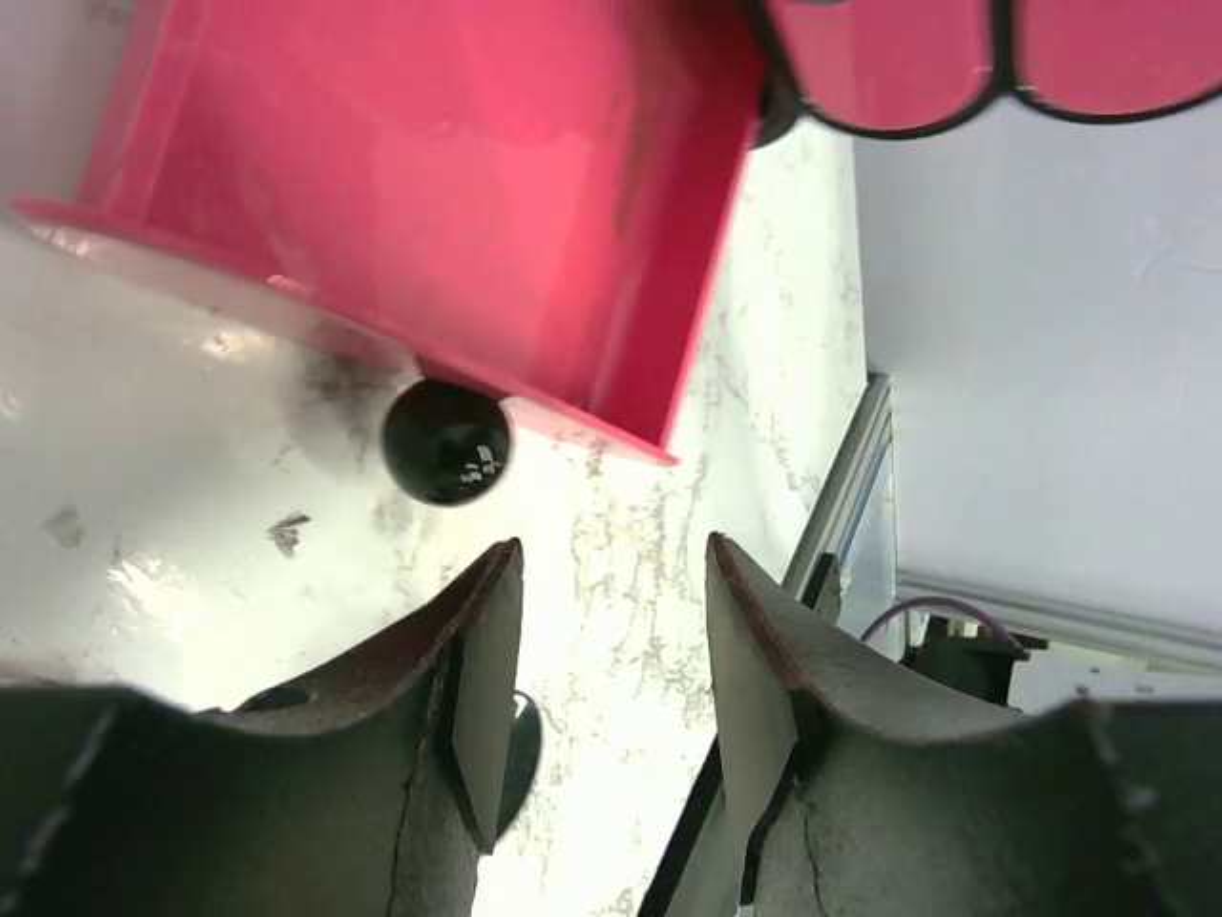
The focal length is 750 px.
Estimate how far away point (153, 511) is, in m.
0.144
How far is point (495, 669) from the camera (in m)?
0.110
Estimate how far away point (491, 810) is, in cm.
10.8
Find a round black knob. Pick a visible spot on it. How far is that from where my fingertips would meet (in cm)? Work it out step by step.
Where the fingertips would meet: at (613, 555), depth: about 14.9 cm
Round black knob: at (447, 440), depth: about 16.6 cm
Forward = object depth - fingertip depth = 16.6 - 14.9 = 1.7 cm
Right of the fingertips: about -3.7 cm
Down from the fingertips: about -2.3 cm
Straight-line distance = sqrt(forward^2 + right^2 + down^2) = sqrt(1.7^2 + (-3.7)^2 + (-2.3)^2) = 4.7 cm
